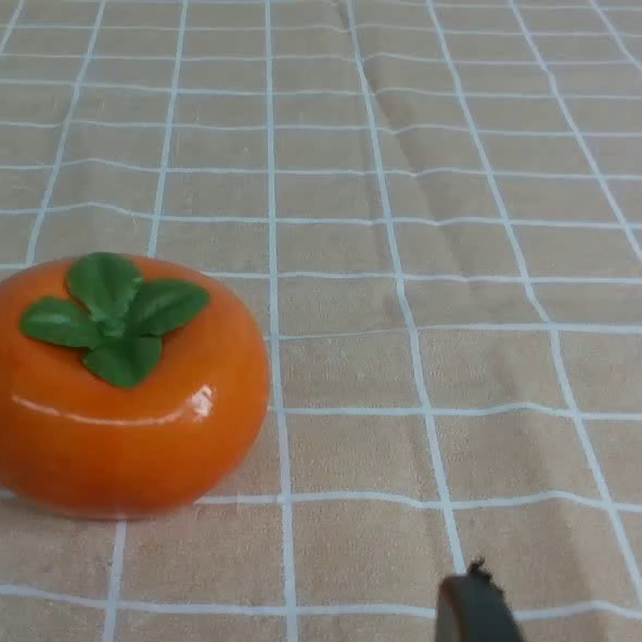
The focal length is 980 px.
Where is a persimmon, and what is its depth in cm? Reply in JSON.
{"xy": [111, 407], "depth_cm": 25.4}
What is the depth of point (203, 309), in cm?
27.3
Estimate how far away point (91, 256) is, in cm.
28.5
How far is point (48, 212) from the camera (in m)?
0.420
